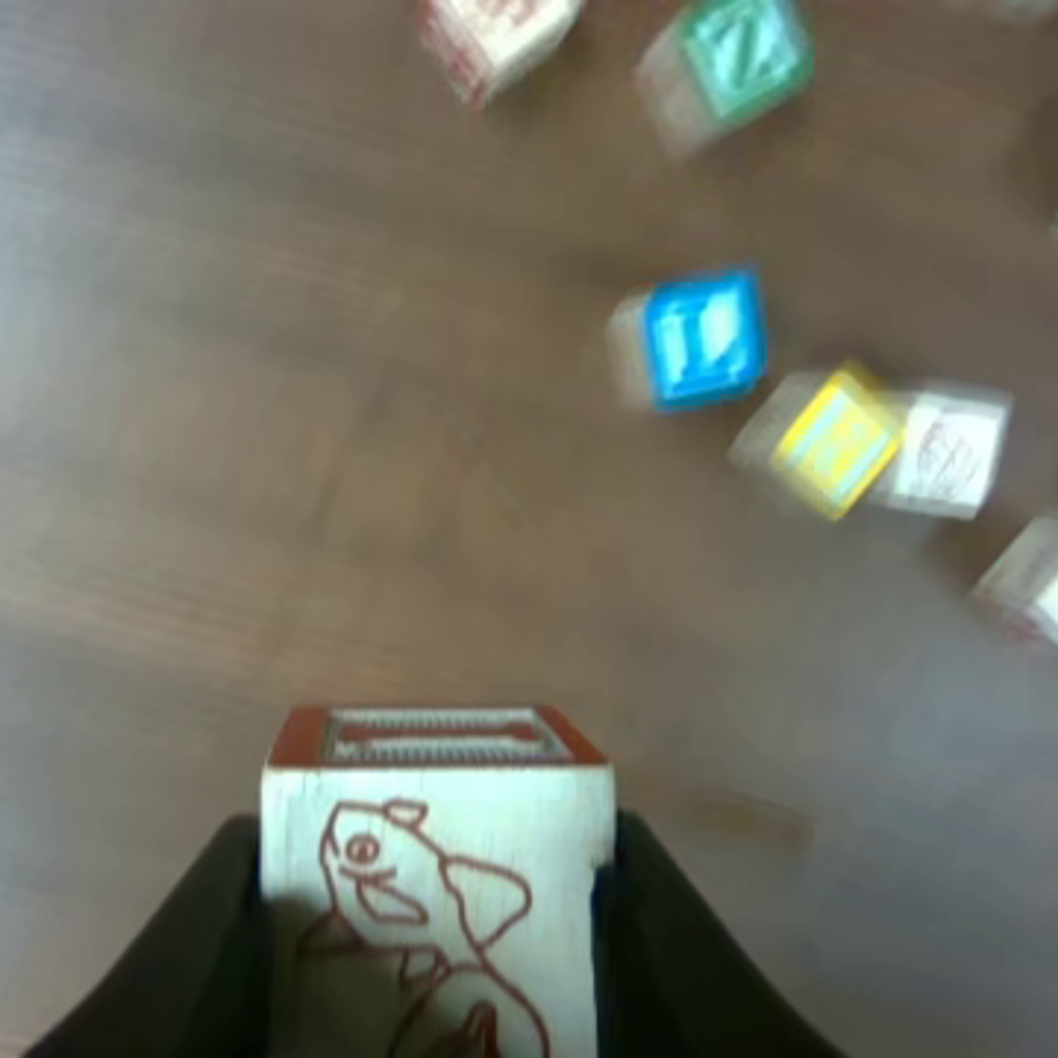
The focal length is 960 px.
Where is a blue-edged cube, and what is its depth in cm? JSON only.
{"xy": [689, 324], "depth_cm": 26.5}
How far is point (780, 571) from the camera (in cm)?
30.9
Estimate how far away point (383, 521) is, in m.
0.295
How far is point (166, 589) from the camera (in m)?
0.291
